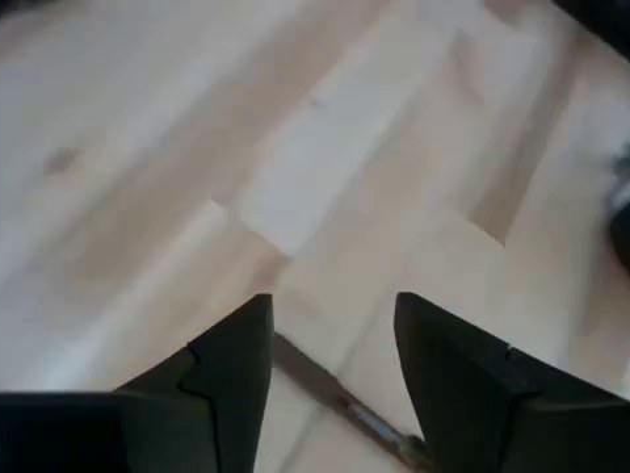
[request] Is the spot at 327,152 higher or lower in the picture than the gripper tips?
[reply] Higher
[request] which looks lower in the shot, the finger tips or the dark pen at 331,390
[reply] The dark pen at 331,390
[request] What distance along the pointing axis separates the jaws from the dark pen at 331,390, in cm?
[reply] About 4.3cm
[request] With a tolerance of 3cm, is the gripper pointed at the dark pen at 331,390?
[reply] No
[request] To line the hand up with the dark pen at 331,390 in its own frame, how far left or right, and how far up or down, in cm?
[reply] 0.3cm to the right / 5.9cm down
